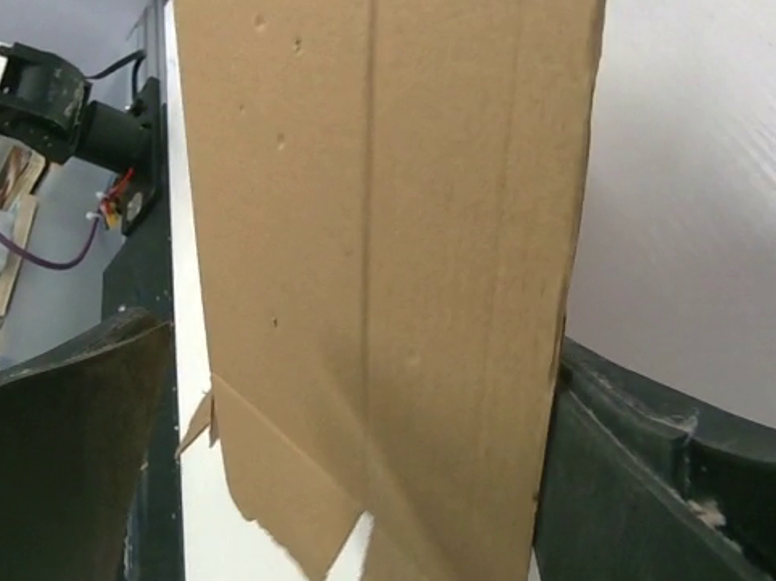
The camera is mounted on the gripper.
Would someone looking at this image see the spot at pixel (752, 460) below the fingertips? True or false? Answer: true
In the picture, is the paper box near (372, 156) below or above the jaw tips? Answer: above
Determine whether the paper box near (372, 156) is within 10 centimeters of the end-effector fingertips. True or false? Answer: true
